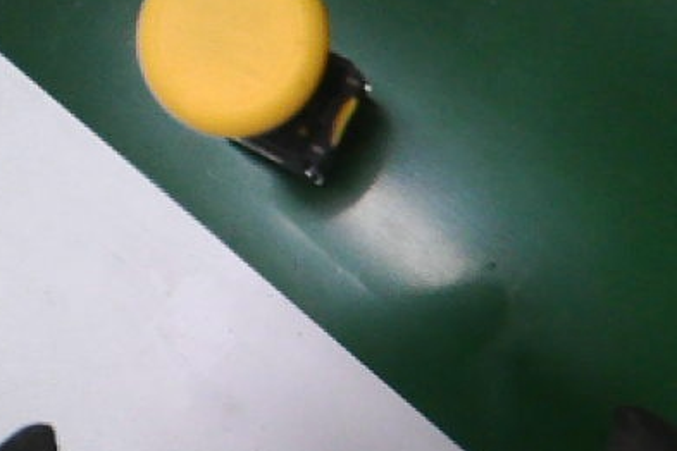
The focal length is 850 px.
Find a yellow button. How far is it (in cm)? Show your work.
Position in the image: (235, 19)
Edges: (136, 38), (328, 38)
Apparent span = 328 − 136 = 192 px
Real span ≈ 3.3 cm
Distance = focal length × real span ÷ apparent span = 850 × 3.3 ÷ 192 = 14.6 cm
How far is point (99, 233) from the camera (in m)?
0.314
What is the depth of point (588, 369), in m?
0.223
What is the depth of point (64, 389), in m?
0.311
